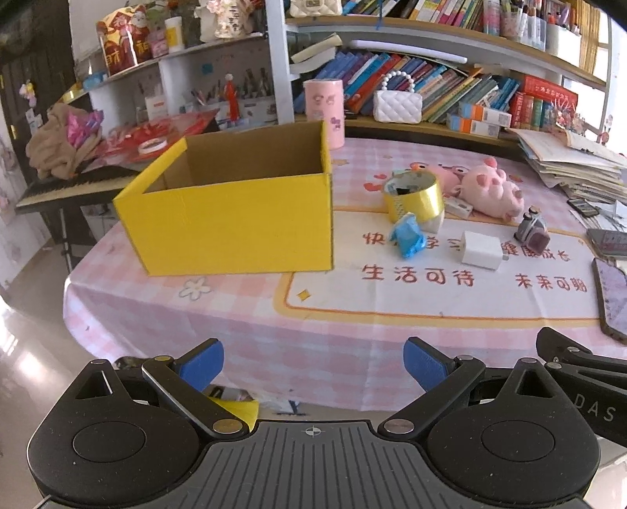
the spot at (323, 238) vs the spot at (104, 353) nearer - the spot at (323, 238)
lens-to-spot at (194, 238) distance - 30.8 cm
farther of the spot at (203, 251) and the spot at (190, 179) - the spot at (190, 179)
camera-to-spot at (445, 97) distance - 63.6 cm
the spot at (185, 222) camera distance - 29.4 cm
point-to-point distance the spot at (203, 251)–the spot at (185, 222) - 4.2 cm
